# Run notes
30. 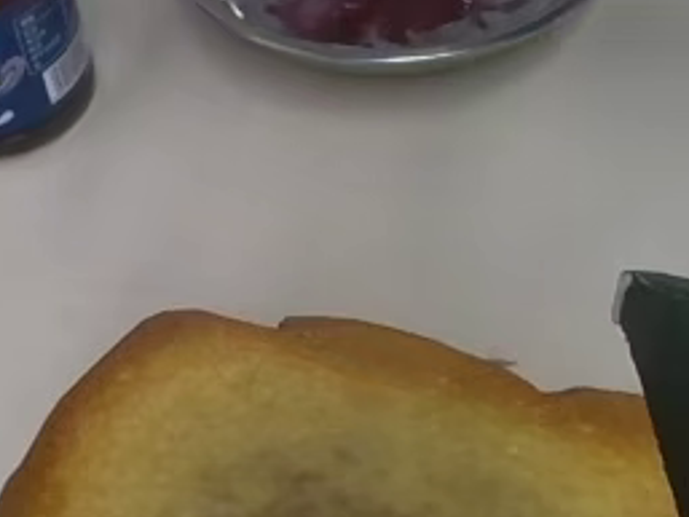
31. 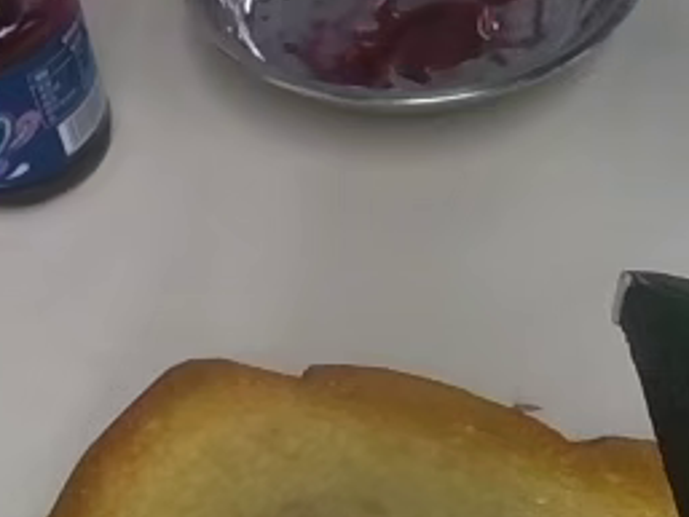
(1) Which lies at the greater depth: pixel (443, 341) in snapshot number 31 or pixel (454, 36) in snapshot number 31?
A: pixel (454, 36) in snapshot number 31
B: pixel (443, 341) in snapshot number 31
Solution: A
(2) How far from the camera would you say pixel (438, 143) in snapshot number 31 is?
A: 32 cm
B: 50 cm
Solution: A
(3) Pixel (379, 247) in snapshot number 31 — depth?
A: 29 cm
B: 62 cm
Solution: A
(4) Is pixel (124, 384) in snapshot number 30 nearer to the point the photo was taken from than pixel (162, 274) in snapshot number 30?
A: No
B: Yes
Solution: B
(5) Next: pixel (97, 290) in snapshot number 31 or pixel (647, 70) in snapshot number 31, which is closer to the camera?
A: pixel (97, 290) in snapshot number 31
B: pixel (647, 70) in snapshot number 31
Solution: A
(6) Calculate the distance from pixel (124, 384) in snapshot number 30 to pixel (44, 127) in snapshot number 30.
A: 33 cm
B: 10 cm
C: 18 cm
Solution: B
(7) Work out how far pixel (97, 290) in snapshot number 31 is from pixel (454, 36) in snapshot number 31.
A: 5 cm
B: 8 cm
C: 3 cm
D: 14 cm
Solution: D
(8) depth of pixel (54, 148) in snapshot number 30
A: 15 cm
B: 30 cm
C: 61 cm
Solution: B
